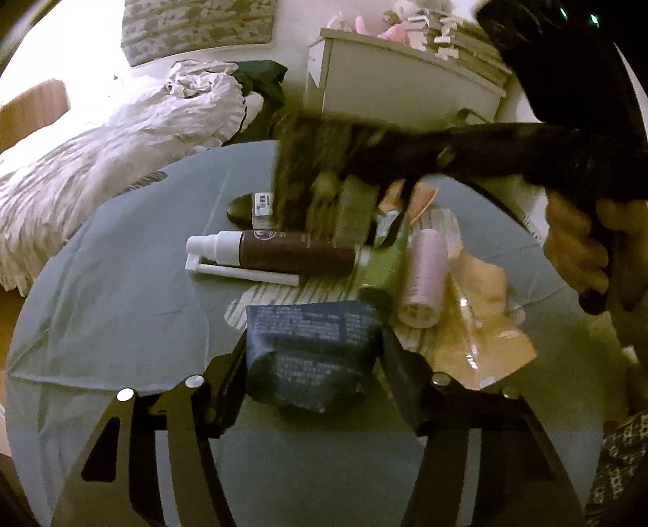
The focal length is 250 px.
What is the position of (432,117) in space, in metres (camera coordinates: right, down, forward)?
(0.334, -0.451, 0.573)

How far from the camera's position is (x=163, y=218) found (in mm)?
171

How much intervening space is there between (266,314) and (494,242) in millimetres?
246

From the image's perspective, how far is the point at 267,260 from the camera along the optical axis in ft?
0.459

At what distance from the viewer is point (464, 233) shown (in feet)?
0.714

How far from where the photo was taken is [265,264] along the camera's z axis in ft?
0.463

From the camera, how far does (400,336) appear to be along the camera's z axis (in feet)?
0.456

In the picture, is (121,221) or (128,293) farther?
(121,221)

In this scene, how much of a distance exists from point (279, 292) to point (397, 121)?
67.7cm

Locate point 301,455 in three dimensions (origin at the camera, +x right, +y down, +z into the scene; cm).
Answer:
(-0.7, 8.3, 9.0)

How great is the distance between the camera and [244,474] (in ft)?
0.262

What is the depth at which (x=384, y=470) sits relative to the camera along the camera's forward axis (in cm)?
8.8

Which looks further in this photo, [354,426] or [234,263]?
[234,263]

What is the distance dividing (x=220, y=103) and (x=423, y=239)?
33.57 inches

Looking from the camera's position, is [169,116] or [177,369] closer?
[177,369]

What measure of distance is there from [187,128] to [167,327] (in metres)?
0.598

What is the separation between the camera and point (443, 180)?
28.3 cm
